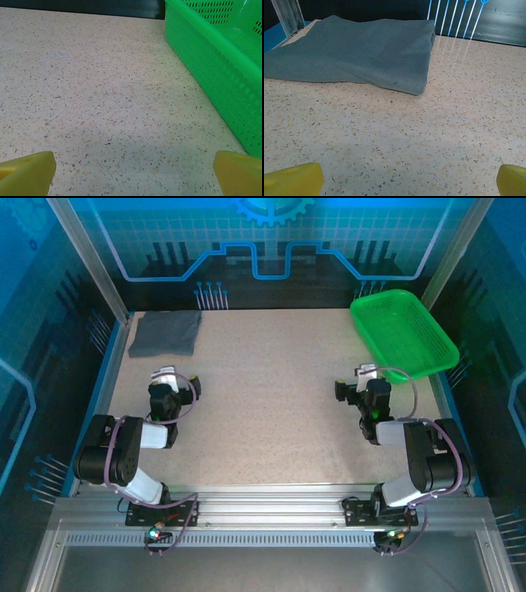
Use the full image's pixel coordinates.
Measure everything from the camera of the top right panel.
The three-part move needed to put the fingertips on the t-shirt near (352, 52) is 3.3 inches left, 1.2 inches up and 7.6 inches forward.
